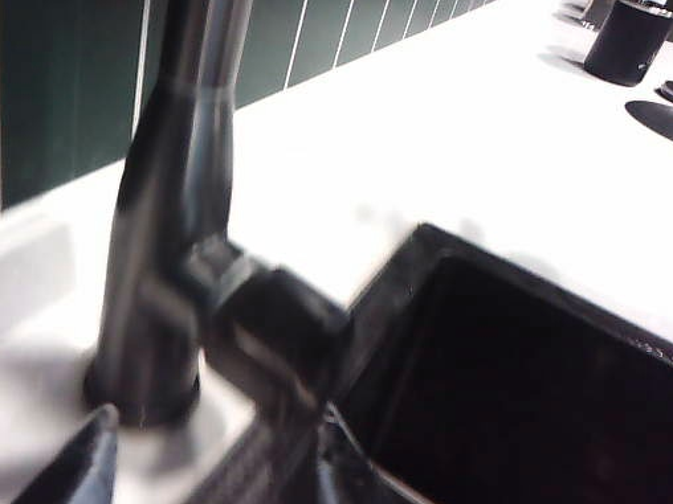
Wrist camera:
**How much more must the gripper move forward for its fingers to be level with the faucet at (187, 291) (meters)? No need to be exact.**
About 0.09 m.

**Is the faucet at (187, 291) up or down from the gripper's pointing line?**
Move the gripper down.

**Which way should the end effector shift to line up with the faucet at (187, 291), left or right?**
I'd say left.

